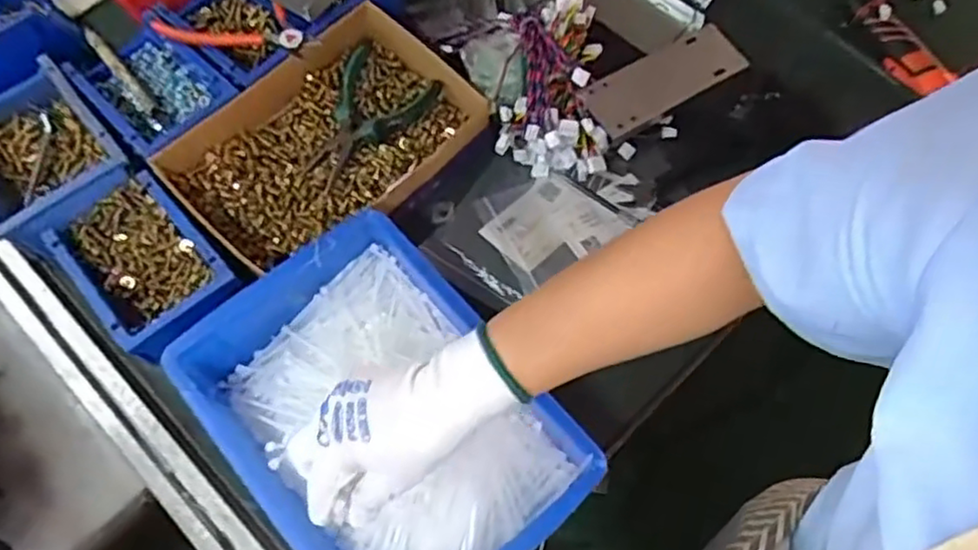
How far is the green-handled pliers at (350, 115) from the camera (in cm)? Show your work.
Edges: (372, 54), (305, 171)
Real size across the view ≈ 12.6 cm
Apparent size = √((372 - 305)² + (171 - 54)²) = 135 px
Focal length ≈ 670 px
Distance = focal length · real size / apparent size = 670 · 12.6 / 135 = 62.5 cm
